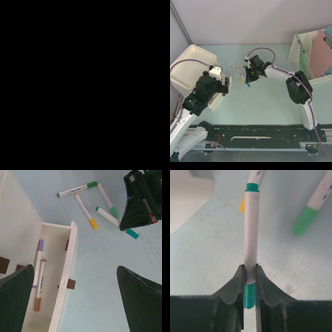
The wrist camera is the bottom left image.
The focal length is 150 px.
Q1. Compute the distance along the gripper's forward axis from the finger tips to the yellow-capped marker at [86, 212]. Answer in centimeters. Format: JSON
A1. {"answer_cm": 26.1}

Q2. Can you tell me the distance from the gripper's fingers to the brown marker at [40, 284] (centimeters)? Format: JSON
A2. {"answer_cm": 22.3}

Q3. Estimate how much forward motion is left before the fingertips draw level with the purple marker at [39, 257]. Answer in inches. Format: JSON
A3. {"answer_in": 5.5}

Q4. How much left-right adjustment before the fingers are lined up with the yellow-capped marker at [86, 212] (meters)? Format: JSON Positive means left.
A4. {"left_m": -0.031}

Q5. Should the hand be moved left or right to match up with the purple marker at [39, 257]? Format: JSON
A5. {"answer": "left"}

